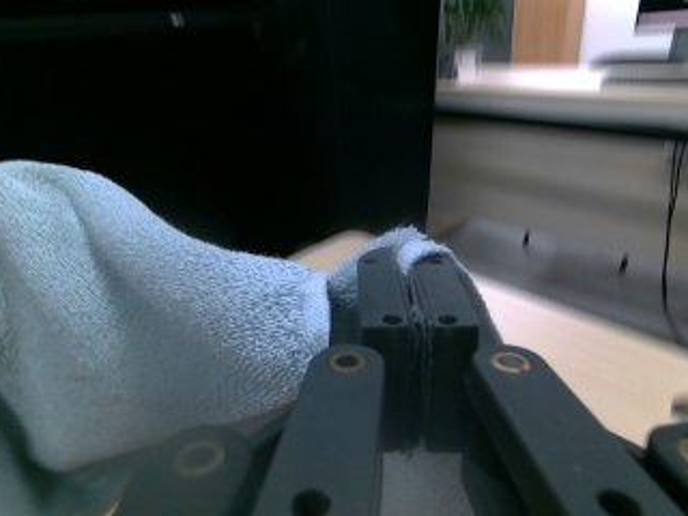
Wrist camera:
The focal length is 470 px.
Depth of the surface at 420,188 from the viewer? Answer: Approximately 58.4 in.
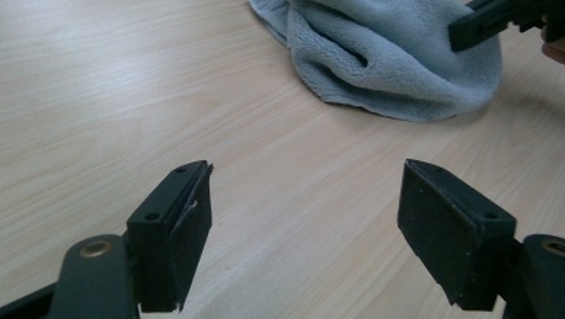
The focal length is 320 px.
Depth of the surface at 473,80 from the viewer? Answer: Approximately 10.6 in.
